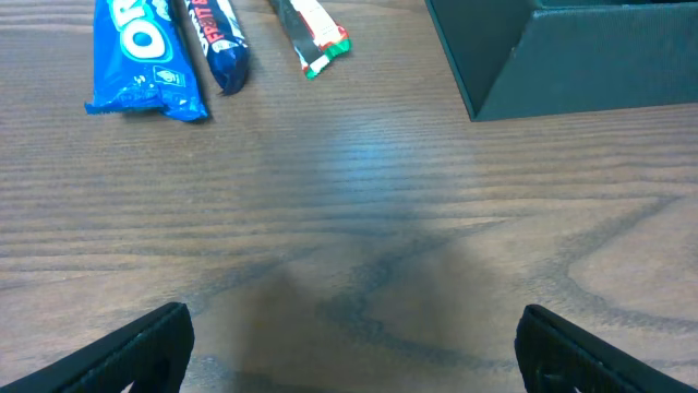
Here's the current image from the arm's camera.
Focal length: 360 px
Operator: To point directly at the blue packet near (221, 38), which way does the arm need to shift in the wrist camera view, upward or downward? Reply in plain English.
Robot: The gripper should go up.
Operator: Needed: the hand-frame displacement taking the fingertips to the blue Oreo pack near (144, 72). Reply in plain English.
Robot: 4.5 in left, 1.9 in up and 5.3 in forward to get there.
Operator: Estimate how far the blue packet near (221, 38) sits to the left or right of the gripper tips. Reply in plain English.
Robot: I'd say 3.1 in left.
